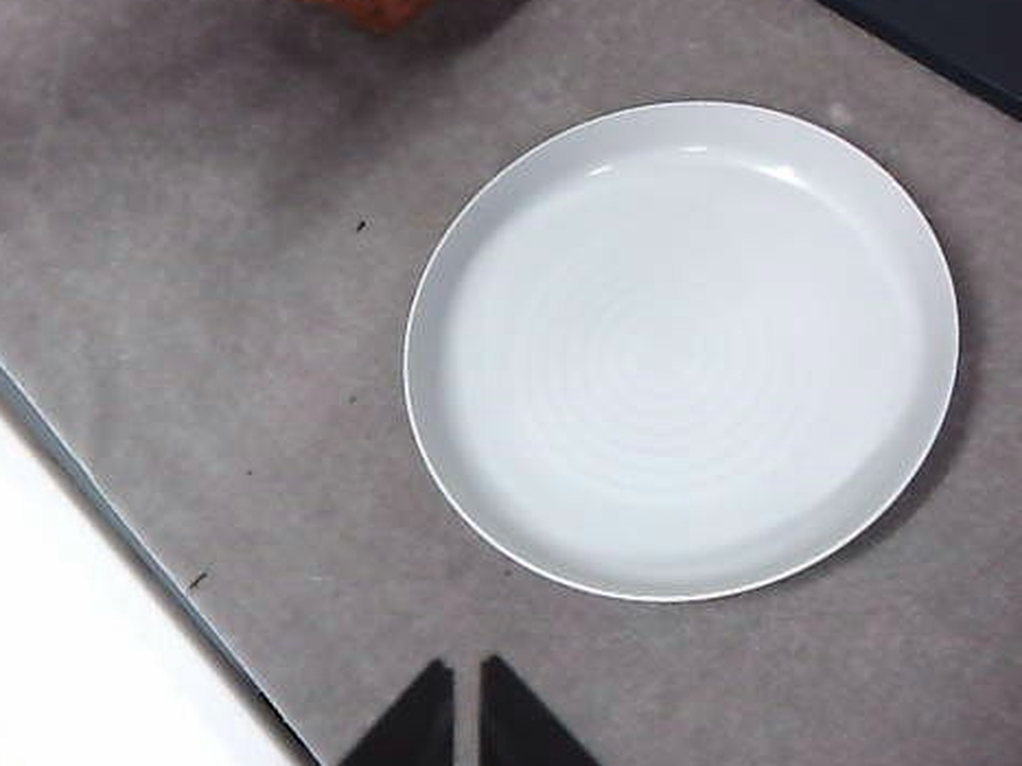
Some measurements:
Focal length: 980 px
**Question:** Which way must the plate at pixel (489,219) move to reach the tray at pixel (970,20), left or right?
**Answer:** right

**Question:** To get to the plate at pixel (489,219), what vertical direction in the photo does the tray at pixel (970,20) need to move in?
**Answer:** down

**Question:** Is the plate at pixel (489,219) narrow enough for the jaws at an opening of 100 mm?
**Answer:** No.

